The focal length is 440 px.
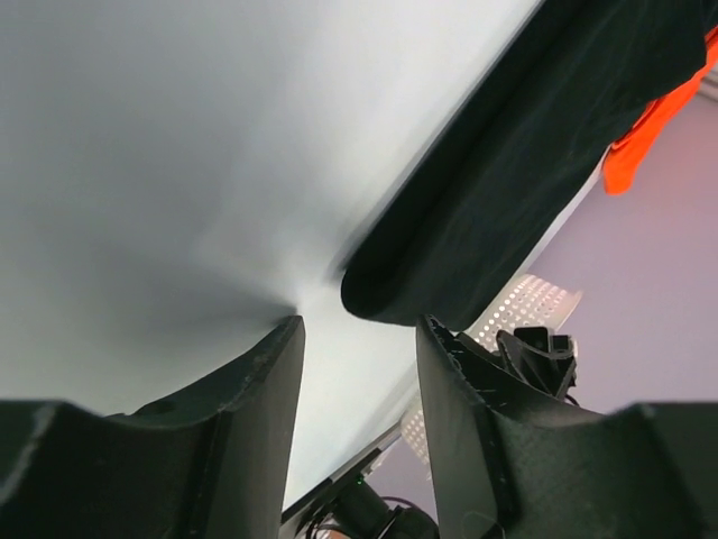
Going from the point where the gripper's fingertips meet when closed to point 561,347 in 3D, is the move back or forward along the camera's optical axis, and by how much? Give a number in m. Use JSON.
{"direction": "forward", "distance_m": 0.332}

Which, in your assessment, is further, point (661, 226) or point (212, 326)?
point (661, 226)

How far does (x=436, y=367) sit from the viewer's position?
11.0 centimetres

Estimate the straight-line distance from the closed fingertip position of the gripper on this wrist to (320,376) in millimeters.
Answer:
74

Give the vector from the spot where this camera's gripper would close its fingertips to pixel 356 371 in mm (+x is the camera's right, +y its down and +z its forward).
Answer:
(-1, 42, 108)

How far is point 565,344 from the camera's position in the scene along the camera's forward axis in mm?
484

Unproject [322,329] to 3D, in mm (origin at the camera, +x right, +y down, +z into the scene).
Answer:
(-15, 24, 173)

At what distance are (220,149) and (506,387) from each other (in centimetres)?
7.1

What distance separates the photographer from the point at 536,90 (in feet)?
0.47

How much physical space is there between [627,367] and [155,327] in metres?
0.81

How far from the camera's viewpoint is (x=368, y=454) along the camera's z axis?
1.953ft

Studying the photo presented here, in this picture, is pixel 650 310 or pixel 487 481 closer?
pixel 487 481

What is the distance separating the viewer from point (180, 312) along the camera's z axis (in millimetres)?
101

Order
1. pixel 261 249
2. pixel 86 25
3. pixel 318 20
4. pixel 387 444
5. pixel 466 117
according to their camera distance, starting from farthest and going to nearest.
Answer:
pixel 387 444, pixel 466 117, pixel 261 249, pixel 318 20, pixel 86 25

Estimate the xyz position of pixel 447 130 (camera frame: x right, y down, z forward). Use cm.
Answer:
(2.8, -4.4, 14.2)

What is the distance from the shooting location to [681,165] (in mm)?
706

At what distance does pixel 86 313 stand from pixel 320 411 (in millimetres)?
192

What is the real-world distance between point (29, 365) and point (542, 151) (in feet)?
0.63

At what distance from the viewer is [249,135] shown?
0.272 feet

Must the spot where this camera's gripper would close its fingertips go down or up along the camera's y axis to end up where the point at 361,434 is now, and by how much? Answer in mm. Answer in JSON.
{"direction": "down", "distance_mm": 152}

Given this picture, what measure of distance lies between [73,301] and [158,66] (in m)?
0.04

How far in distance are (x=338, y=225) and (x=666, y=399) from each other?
79.2 cm

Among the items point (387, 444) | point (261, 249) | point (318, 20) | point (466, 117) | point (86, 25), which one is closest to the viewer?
point (86, 25)

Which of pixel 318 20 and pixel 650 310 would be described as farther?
pixel 650 310

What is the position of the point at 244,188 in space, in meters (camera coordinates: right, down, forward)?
(-0.024, -0.017, 0.091)

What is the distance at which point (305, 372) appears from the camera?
0.19 meters

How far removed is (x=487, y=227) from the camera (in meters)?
0.20
